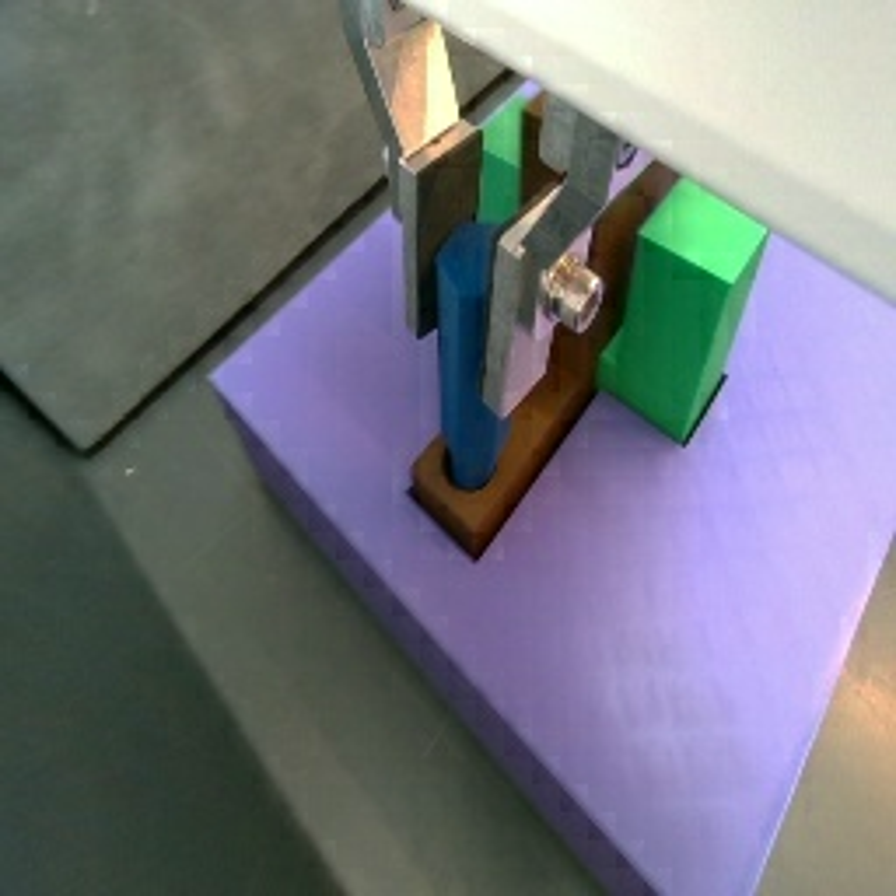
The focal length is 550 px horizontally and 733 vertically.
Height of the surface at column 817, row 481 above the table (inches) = 2.1
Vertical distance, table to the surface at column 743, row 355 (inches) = 2.1
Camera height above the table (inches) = 8.5
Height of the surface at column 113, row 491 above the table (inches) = 0.0
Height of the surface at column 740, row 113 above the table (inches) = 7.1
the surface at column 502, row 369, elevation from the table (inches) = 4.6
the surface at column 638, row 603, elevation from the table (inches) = 2.1
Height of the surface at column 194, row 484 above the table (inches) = 0.0
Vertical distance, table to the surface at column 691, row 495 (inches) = 2.1
